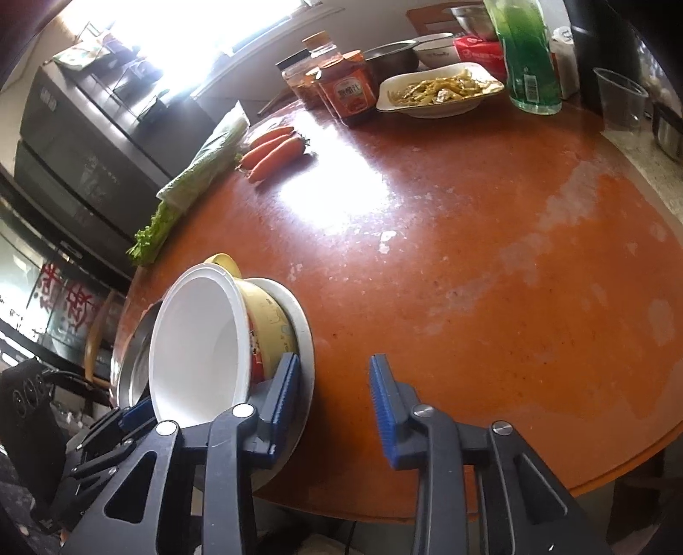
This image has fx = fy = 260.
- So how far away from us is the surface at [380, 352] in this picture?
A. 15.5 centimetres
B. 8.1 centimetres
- A
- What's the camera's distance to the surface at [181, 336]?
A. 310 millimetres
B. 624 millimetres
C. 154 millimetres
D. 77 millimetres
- C
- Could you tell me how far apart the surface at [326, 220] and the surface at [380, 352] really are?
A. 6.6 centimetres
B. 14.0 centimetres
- B
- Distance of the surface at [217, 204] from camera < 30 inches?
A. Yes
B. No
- A
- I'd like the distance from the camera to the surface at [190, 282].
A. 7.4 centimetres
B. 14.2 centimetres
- B
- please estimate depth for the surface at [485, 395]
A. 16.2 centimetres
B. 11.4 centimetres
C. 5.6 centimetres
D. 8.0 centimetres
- B
